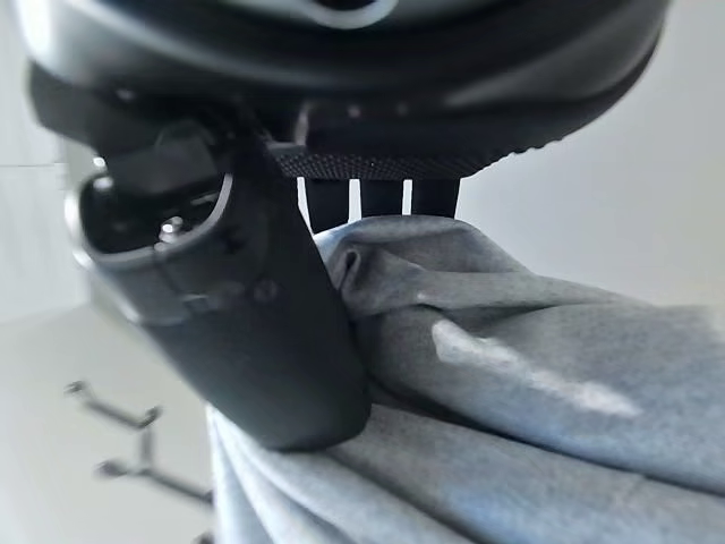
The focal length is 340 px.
How much distance separates the camera from the point at (563, 526)? -> about 2.6 in
Need depth of the point at (231, 350) from the camera. -> about 2.5 in
Please give distance of the point at (231, 350) from the point at (385, 153). -> about 1.9 in
ok so the point at (167, 56) and the point at (385, 153), which one is further away from the camera in this shot -> the point at (385, 153)
How far is the point at (685, 391) from where the picture was taken? -> about 2.8 in
